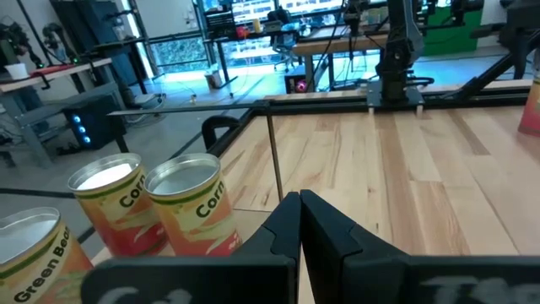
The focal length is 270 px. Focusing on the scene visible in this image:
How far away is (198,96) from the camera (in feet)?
13.05

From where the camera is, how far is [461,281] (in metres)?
0.04

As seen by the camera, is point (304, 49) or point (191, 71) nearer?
point (304, 49)

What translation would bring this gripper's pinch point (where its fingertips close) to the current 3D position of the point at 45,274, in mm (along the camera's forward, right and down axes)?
(78, -168, 64)

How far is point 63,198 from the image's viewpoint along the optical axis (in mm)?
2098

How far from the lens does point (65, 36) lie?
3.60 metres

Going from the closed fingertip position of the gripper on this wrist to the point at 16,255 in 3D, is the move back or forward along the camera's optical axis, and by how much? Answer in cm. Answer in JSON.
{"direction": "forward", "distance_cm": 6.7}

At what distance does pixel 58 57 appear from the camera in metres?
3.20

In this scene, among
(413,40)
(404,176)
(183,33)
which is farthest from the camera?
(183,33)

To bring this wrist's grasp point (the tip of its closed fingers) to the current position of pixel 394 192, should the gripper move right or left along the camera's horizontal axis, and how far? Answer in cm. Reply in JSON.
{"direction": "right", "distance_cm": 16.9}

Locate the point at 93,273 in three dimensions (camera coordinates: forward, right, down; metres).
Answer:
(0.036, -0.024, 0.016)

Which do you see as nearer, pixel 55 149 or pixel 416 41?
pixel 416 41

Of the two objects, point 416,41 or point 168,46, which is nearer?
point 416,41

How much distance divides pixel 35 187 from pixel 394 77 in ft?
9.52

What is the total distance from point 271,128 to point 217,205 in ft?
0.29

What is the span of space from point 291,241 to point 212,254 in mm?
206

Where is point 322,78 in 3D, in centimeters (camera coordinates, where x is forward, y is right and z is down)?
(291.9, 53.4, -81.8)

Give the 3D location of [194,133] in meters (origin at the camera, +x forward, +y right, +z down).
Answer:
(2.945, -0.843, -0.234)

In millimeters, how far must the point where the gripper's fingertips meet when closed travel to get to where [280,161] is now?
420

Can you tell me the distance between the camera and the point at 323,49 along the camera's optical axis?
1922mm

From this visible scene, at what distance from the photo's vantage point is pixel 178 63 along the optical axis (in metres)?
4.66

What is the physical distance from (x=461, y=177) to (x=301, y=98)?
518 millimetres

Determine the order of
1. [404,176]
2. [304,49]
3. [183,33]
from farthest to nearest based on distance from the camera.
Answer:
[183,33]
[304,49]
[404,176]

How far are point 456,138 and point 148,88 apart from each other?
15.626 ft

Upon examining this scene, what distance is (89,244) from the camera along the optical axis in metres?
1.56

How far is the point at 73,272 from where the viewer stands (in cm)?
20.5

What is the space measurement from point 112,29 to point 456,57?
477.8 centimetres
